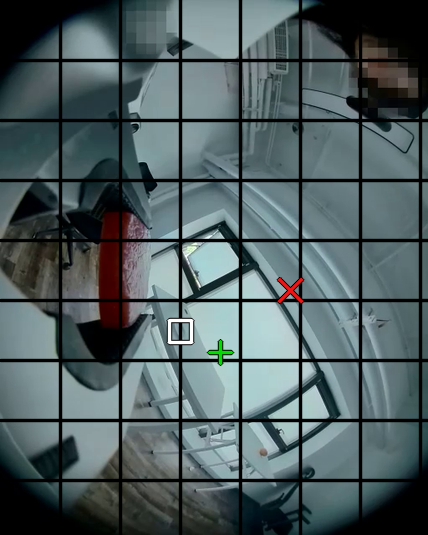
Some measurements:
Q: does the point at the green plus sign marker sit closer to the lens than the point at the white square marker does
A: no
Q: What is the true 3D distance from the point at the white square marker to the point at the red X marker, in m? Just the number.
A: 1.13
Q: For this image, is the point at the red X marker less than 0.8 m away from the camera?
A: no
